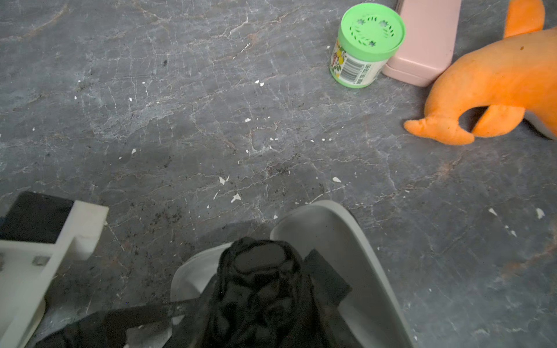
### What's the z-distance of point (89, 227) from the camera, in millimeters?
136 millimeters.

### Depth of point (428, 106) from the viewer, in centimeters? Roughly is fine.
22 centimeters.

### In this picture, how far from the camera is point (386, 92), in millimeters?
247 millimeters.

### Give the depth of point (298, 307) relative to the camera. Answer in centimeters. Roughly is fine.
7 centimeters.

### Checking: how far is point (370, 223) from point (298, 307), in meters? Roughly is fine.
0.17 meters.

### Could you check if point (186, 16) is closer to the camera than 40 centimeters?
Yes.

